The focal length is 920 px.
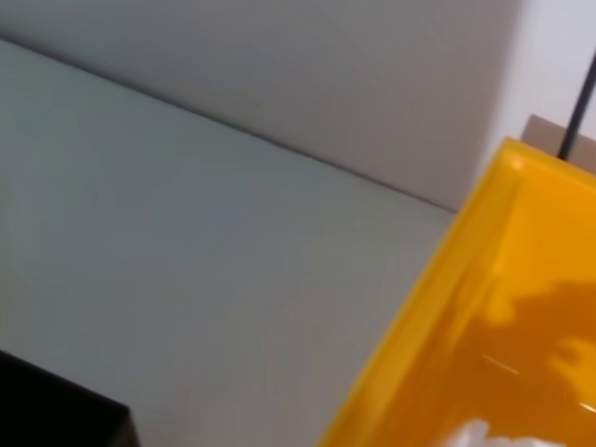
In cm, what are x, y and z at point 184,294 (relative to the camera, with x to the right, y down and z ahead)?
(-4.9, 3.1, 40.9)

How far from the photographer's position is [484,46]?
14.26 inches

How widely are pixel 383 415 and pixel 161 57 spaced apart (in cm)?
26.2

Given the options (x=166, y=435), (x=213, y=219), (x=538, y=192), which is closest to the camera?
(x=538, y=192)

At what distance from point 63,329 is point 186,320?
50 millimetres

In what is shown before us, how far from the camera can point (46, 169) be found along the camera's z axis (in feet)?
1.471

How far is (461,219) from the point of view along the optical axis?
28.1cm

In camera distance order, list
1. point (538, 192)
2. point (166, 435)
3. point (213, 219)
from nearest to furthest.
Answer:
1. point (538, 192)
2. point (166, 435)
3. point (213, 219)

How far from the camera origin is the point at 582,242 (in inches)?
12.27

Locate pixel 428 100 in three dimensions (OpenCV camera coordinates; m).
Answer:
(0.057, -0.054, 0.399)

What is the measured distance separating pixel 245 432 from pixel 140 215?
0.390ft

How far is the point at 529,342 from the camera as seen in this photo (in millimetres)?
370

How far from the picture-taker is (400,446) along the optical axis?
329 mm

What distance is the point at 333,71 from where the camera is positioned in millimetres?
412

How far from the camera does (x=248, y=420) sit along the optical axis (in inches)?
14.76

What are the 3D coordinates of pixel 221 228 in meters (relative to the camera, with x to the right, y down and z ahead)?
(-0.035, 0.002, 0.431)

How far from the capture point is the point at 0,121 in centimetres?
46.5

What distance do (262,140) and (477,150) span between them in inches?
4.49

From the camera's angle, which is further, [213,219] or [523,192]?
[213,219]

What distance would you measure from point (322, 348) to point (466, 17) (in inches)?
5.89

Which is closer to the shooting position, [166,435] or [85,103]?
[166,435]

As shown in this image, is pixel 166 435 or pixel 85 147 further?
pixel 85 147

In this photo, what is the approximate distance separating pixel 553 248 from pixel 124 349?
0.594 ft
